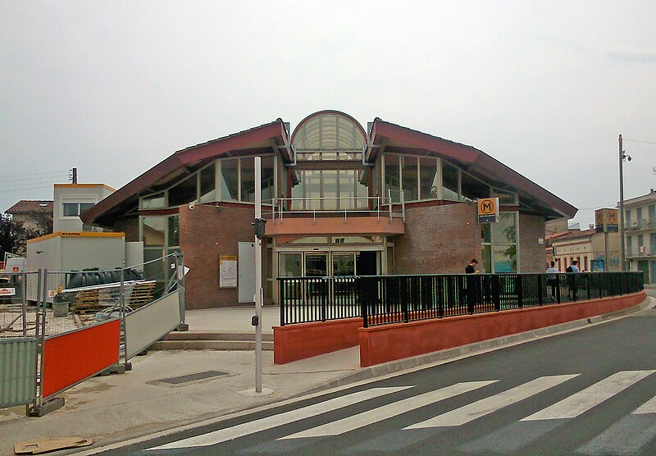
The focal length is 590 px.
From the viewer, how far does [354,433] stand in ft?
21.8

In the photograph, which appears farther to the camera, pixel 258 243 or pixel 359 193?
pixel 359 193

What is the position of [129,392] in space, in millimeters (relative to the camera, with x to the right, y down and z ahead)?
(-3167, 2618, 9375)

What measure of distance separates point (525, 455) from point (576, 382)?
3817mm

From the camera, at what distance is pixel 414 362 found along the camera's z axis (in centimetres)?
1102

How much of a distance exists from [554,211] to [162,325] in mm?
19062

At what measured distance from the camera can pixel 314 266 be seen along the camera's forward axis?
2367 centimetres

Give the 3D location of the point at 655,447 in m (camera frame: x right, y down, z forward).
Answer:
(3.12, 2.09, 5.61)

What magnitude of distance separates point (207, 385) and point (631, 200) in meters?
66.4

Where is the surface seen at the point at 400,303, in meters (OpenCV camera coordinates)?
(1.40, 1.47, 11.38)

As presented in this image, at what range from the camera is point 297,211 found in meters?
25.3

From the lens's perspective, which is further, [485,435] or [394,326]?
[394,326]

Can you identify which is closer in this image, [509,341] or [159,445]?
[159,445]

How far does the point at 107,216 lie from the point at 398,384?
21.4 meters

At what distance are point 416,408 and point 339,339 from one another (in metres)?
4.69

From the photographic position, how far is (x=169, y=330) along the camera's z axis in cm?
1395

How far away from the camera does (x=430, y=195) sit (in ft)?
78.9

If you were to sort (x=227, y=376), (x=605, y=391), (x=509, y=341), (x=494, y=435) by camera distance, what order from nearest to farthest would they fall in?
1. (x=494, y=435)
2. (x=605, y=391)
3. (x=227, y=376)
4. (x=509, y=341)

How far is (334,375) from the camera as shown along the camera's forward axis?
10062 mm

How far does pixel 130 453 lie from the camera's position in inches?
247

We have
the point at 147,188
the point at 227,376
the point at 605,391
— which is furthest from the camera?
the point at 147,188

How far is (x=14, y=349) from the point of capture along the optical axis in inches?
300

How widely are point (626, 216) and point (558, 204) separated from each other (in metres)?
48.3
